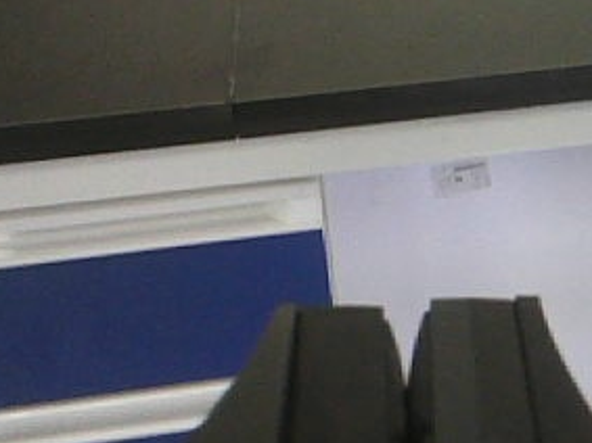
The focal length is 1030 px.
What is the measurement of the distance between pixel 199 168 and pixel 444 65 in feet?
0.520

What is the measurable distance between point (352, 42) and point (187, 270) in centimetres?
18.1

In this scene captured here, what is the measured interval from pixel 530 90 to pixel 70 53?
0.979ft

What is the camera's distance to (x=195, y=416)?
0.739m

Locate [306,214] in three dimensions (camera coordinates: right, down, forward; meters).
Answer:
(0.007, -0.005, 0.663)

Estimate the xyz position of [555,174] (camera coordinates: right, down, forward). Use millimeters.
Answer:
(270, -48, 1056)

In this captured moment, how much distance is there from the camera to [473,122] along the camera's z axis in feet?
1.994

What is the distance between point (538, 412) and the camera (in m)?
0.098

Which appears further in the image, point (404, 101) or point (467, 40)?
point (467, 40)

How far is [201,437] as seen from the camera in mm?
96

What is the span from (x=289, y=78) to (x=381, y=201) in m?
0.468

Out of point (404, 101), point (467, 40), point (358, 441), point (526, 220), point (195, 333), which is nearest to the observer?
point (358, 441)

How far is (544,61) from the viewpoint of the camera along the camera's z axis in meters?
0.595

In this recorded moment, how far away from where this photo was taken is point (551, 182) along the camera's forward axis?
3.485 feet

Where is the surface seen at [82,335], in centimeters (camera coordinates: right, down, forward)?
(-13.7, 7.3, 70.2)

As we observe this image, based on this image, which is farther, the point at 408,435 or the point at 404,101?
the point at 404,101

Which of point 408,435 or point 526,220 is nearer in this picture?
point 408,435

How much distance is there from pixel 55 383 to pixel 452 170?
1.590 feet

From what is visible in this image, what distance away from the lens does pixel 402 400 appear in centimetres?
10.7

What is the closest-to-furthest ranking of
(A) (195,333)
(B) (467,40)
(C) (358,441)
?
(C) (358,441) → (B) (467,40) → (A) (195,333)

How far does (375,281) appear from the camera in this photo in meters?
1.123

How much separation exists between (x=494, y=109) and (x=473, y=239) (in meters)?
0.508

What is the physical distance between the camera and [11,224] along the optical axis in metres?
0.656
